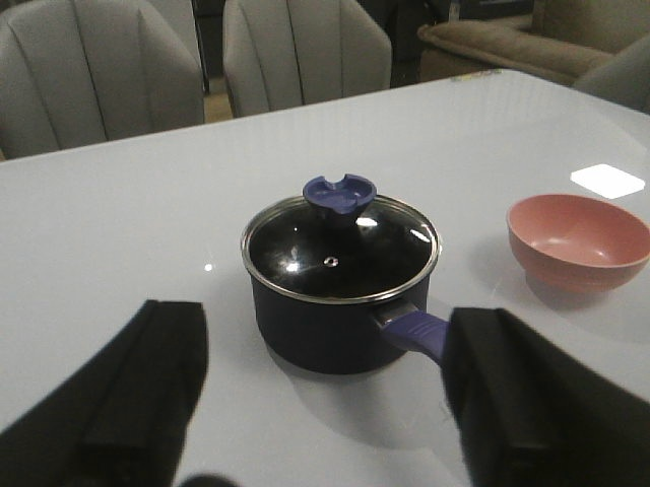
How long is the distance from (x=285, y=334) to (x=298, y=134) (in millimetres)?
520

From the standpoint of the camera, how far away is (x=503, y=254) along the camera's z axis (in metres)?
0.553

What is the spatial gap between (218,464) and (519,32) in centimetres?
162.8

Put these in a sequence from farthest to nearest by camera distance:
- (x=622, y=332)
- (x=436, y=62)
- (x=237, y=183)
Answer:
(x=436, y=62), (x=237, y=183), (x=622, y=332)

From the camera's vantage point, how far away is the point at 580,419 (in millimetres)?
73

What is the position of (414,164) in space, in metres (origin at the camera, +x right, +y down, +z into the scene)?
(0.135, -0.085, 0.755)

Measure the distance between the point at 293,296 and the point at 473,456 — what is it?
0.960 feet

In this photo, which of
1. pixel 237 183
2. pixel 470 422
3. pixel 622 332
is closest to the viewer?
pixel 470 422

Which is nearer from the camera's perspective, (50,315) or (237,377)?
(237,377)

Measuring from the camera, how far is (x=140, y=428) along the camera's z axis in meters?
0.074

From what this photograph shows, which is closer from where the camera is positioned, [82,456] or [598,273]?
[82,456]

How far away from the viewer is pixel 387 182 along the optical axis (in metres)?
0.710

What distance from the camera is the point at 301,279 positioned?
15.14 inches

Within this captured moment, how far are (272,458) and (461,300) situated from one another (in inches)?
9.18

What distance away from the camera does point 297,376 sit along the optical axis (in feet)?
1.374

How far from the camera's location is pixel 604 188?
2.235ft

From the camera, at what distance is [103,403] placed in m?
0.076

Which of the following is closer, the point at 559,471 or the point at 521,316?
the point at 559,471

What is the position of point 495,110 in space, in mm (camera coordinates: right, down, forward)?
(318, -209, 941)

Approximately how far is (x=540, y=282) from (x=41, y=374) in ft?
1.555

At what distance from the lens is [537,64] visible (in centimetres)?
149.1

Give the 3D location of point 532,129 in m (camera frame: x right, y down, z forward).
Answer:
(0.356, -0.158, 0.862)

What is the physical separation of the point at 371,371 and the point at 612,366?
20.1cm
